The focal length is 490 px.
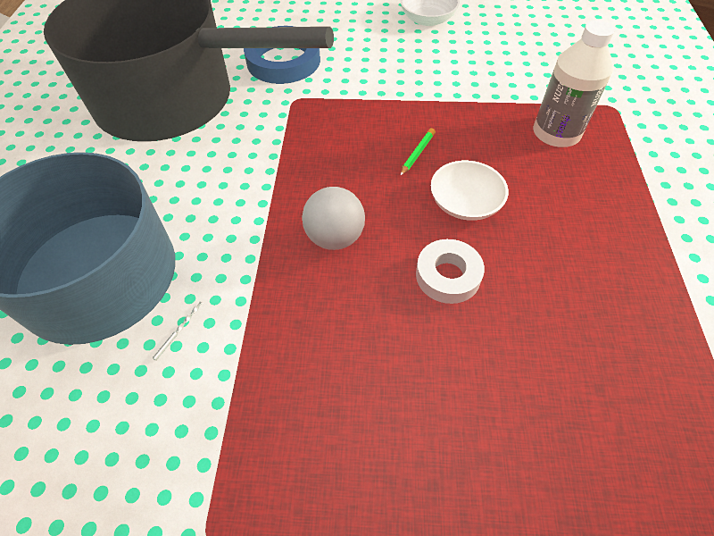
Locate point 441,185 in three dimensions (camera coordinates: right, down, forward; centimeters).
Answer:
(10.0, -9.8, 57.4)

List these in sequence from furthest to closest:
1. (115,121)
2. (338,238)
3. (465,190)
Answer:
1. (115,121)
2. (465,190)
3. (338,238)

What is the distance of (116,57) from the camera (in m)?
0.71

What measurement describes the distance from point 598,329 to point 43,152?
0.69 m

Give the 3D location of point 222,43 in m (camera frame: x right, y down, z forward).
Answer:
(-0.157, -0.263, 0.569)

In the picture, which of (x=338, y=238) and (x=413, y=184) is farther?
(x=413, y=184)

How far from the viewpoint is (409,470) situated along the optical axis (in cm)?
40.6

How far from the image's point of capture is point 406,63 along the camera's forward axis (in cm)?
72.6

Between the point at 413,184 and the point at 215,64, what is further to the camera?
the point at 215,64

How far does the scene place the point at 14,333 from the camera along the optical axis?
48.3cm

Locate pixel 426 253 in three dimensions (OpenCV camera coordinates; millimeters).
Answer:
(72, -15, 507)

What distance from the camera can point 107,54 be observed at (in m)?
0.70

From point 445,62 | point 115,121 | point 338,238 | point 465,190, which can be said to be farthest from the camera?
point 445,62

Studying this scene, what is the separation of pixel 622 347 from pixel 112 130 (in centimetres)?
65.2

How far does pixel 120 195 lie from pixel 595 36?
54.1 centimetres

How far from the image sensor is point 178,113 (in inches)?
24.29

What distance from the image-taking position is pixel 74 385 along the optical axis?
452 millimetres

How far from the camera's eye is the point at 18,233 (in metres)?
0.51

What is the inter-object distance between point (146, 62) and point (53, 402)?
1.222 ft

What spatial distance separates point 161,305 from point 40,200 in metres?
0.17

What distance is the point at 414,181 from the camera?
590mm

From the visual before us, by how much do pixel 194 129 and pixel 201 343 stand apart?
318 millimetres

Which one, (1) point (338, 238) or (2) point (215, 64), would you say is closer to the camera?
(1) point (338, 238)
